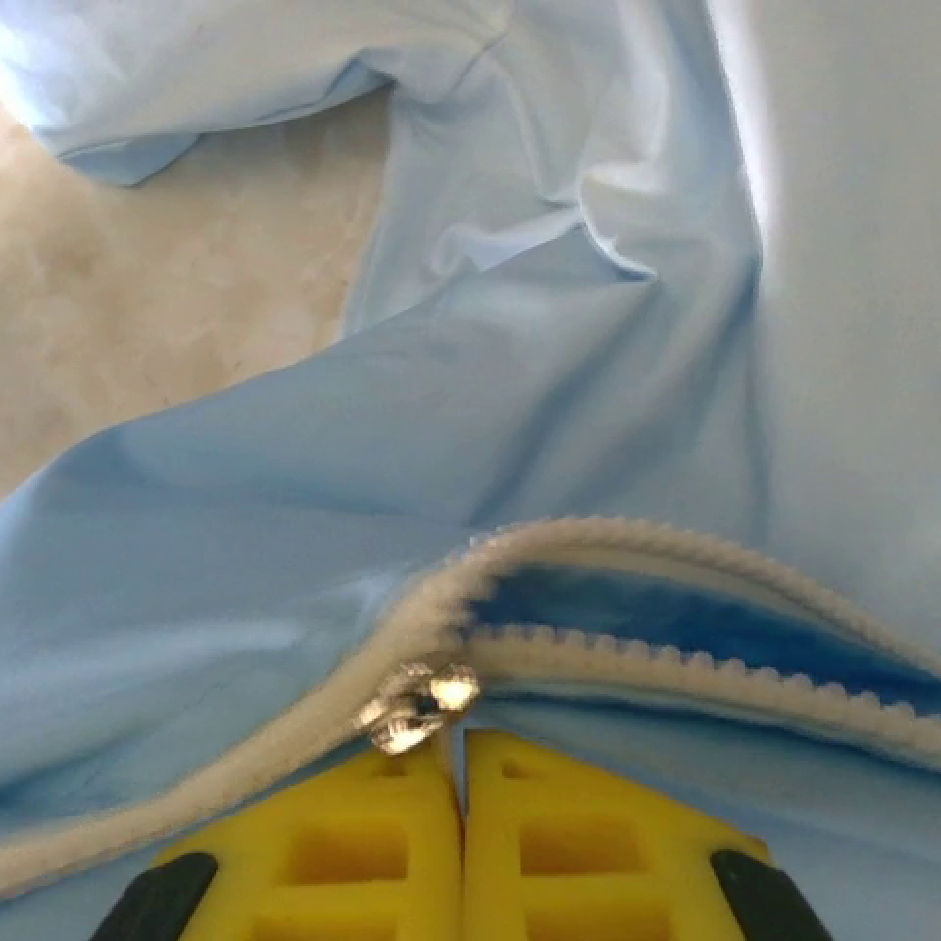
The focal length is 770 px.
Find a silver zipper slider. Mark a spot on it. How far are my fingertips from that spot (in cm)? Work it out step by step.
Where the fingertips would meet: at (460, 770), depth: about 9.3 cm
Silver zipper slider: at (422, 696), depth: about 8.4 cm
Forward = object depth - fingertip depth = 8.4 - 9.3 = -0.9 cm
Right of the fingertips: about -0.4 cm
Down from the fingertips: about -1.1 cm
Straight-line distance = sqrt(forward^2 + right^2 + down^2) = sqrt((-0.9)^2 + (-0.4)^2 + (-1.1)^2) = 1.5 cm
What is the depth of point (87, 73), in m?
0.262
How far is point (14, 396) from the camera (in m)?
0.290
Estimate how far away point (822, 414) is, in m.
0.175
